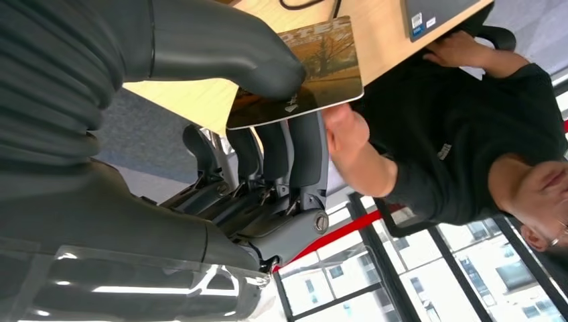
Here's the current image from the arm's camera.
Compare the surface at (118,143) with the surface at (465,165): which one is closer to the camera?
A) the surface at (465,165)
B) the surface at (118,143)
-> A) the surface at (465,165)
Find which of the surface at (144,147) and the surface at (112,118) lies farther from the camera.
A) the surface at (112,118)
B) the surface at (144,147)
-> B) the surface at (144,147)
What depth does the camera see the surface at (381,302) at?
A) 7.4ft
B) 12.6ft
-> A) 7.4ft
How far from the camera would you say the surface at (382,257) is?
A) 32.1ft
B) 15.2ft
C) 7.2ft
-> C) 7.2ft
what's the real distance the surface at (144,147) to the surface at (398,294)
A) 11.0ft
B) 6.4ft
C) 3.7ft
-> B) 6.4ft
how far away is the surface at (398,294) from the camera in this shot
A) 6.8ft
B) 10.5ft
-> A) 6.8ft
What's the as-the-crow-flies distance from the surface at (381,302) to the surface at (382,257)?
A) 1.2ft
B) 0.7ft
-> A) 1.2ft
